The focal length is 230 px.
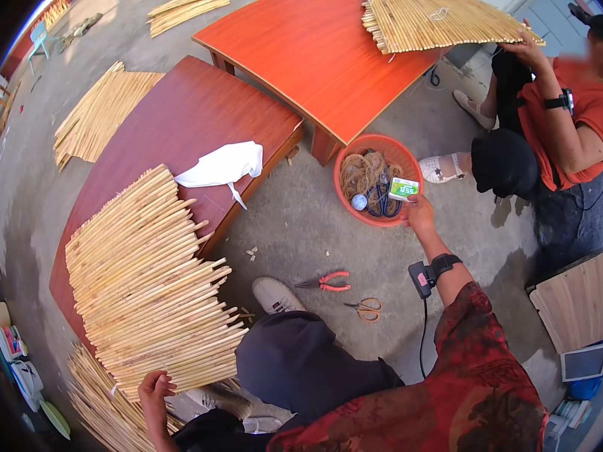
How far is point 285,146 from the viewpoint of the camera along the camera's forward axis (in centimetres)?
51.9

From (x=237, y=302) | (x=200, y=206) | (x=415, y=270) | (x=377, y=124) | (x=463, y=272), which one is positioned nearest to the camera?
(x=463, y=272)

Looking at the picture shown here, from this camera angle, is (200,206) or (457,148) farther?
(457,148)

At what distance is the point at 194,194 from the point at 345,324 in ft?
1.817

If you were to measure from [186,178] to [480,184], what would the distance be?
714 mm

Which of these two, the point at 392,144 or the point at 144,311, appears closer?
the point at 144,311

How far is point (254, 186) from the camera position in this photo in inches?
20.43

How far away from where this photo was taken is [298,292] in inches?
25.88

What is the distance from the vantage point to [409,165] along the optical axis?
2.107 feet

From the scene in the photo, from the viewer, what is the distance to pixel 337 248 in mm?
680

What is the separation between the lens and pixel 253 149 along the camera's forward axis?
0.446 meters

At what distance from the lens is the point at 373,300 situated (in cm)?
66.9

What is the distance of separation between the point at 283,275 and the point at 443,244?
43.7cm

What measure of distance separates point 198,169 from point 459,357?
22.16 inches

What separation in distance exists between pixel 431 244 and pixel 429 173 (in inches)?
15.61

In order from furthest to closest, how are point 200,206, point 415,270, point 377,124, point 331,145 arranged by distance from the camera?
point 377,124
point 331,145
point 200,206
point 415,270

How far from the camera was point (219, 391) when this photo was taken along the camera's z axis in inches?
23.18

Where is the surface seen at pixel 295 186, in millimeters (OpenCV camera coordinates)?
(-19, -116, 686)

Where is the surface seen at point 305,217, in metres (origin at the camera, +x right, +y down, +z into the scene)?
(0.011, -0.024, 0.680)

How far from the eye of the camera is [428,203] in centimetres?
46.0

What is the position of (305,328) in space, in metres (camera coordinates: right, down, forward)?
(0.003, 0.137, 0.291)

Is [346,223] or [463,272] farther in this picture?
[346,223]

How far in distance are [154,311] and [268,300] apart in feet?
0.997
